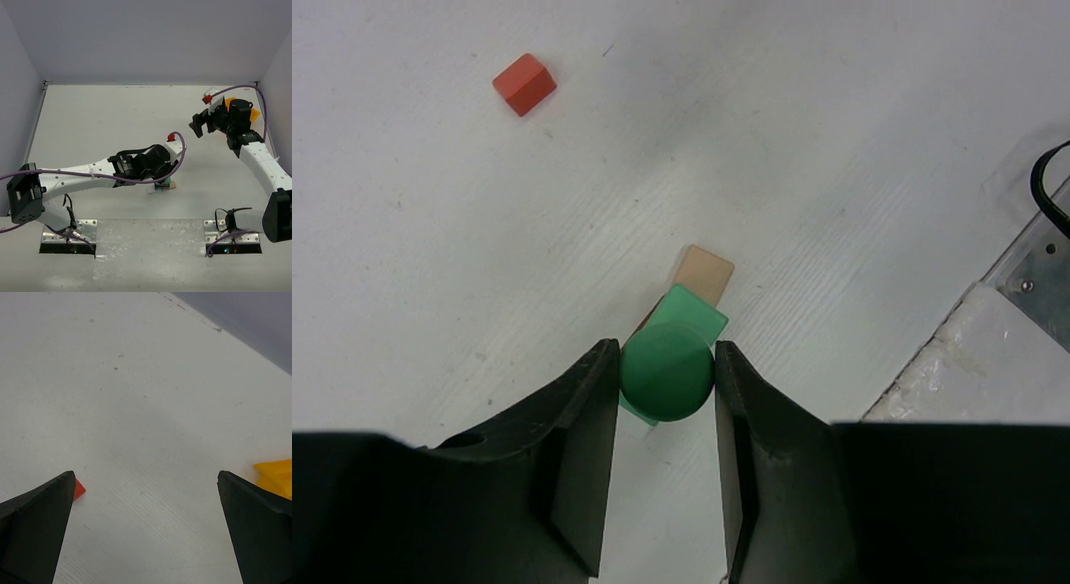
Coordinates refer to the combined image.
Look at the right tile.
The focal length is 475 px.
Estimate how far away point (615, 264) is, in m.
0.300
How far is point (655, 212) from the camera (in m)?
0.300
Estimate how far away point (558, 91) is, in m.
0.295
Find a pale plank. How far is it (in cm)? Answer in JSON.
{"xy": [705, 272], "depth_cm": 29.4}
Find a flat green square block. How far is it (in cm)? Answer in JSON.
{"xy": [689, 314], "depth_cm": 21.1}
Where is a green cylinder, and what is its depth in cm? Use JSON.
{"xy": [666, 378], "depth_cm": 13.7}
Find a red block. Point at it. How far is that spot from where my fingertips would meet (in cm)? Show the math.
Where the fingertips would meet: at (662, 373), depth: about 14.8 cm
Red block: at (524, 85), depth: about 27.2 cm
Forward = object depth - fingertip depth = 27.2 - 14.8 = 12.4 cm
Right of the fingertips: about -8.7 cm
Down from the fingertips: about -14.6 cm
Total distance = sqrt(forward^2 + right^2 + down^2) = sqrt(12.4^2 + (-8.7)^2 + (-14.6)^2) = 21.0 cm
